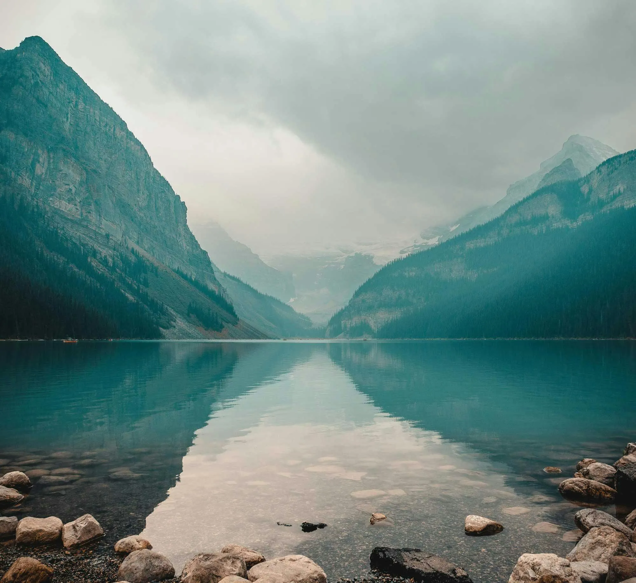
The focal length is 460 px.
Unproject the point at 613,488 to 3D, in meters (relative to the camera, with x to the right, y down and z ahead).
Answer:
(11.32, 7.55, 17.44)

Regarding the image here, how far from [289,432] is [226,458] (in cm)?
692

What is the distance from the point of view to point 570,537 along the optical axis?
13344 mm

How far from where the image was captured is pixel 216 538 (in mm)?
13203

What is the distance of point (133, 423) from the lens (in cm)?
3045

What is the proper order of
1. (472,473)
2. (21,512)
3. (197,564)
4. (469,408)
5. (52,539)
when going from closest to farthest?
1. (197,564)
2. (52,539)
3. (21,512)
4. (472,473)
5. (469,408)

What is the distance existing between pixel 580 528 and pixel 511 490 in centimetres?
380

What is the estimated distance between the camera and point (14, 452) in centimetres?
2297

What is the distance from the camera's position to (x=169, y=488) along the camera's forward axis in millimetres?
17625

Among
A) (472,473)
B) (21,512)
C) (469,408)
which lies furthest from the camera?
(469,408)

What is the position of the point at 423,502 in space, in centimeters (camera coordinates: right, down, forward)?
(377, 759, 1634)

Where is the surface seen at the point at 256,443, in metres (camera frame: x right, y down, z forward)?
(-3.48, 8.64, 25.88)

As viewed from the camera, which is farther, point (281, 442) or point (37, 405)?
point (37, 405)

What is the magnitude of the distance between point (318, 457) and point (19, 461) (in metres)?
14.1

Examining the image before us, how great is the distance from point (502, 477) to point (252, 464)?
11.2m

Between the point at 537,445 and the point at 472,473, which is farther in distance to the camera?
the point at 537,445

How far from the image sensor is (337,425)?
31531 mm

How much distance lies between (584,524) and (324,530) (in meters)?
7.87

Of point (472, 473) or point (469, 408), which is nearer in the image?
point (472, 473)

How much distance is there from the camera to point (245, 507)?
1577cm

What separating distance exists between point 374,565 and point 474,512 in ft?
18.2

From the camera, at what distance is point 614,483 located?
17.7 m

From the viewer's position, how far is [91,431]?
2797 cm
